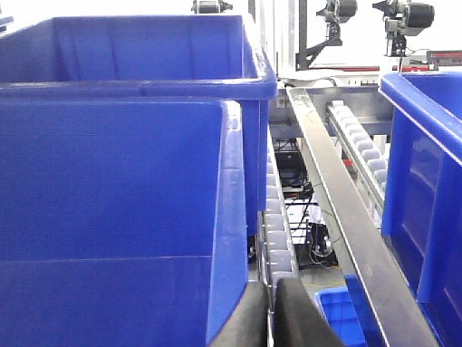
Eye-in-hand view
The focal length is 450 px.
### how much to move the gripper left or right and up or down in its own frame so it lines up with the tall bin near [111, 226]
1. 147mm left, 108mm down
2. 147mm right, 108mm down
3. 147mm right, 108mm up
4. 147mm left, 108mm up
1. 147mm left, 108mm down

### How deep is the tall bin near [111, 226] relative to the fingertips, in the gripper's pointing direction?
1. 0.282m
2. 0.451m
1. 0.282m

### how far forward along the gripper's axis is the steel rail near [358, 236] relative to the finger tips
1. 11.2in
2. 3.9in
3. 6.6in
1. 11.2in

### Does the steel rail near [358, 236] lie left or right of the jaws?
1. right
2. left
1. right

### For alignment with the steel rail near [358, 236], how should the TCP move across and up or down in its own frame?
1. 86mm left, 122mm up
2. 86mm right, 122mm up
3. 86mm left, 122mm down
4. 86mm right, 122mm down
4. 86mm right, 122mm down

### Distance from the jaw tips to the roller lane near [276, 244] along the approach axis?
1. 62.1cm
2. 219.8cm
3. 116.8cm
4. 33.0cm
4. 33.0cm

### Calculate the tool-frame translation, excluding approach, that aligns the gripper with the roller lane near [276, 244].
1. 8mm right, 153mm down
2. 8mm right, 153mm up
1. 8mm right, 153mm down

